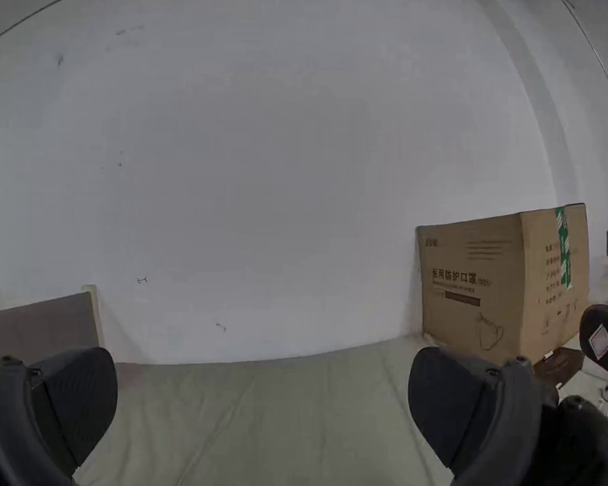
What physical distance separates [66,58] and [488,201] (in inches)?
104.00

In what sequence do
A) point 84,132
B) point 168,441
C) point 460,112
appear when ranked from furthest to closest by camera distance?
point 460,112 > point 84,132 > point 168,441

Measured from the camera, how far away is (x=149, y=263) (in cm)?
100.3

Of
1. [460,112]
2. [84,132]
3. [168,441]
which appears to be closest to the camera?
[168,441]

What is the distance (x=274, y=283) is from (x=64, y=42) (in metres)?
2.037

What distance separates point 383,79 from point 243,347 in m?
1.438

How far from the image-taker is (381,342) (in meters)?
1.133

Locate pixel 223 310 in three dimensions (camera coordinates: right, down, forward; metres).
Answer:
(-0.329, 0.284, 1.050)

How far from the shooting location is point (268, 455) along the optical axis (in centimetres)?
48.1

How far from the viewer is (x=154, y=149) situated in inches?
39.64

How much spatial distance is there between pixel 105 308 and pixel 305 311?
0.913 m

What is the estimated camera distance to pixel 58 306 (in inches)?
26.52

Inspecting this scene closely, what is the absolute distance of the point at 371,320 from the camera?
1.147m

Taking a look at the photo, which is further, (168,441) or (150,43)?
(150,43)

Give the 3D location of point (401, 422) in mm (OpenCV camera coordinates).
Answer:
(262, 451, 559)

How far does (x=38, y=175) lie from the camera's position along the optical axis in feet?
2.929

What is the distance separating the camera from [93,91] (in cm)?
94.5

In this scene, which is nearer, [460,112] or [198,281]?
[198,281]

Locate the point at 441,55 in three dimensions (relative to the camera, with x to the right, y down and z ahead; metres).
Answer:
(0.883, -1.099, 1.224)

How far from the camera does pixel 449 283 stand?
98.2 cm

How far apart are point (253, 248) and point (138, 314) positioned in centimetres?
59.9

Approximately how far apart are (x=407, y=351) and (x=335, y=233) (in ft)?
1.878

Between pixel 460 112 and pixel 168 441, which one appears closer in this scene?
pixel 168 441
